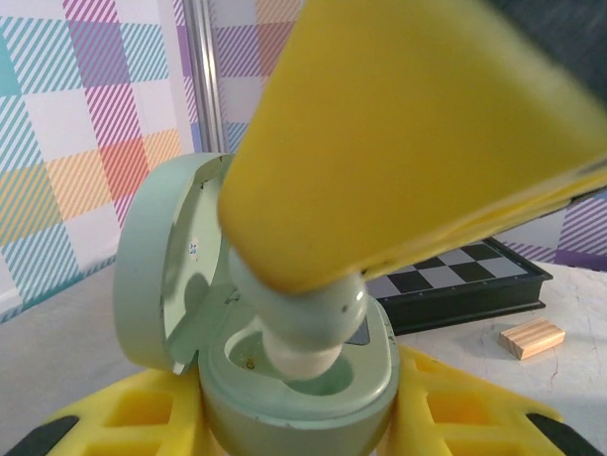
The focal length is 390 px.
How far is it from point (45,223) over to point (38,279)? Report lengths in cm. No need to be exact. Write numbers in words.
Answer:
eight centimetres
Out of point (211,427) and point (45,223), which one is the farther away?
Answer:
point (45,223)
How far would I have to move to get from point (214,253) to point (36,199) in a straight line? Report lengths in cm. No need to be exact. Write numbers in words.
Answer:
fifty-four centimetres
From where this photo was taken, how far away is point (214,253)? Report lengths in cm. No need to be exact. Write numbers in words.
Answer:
ten centimetres
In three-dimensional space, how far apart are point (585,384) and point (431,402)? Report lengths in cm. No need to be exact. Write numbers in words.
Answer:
thirty-nine centimetres
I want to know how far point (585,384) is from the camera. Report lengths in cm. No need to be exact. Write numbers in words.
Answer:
thirty-five centimetres
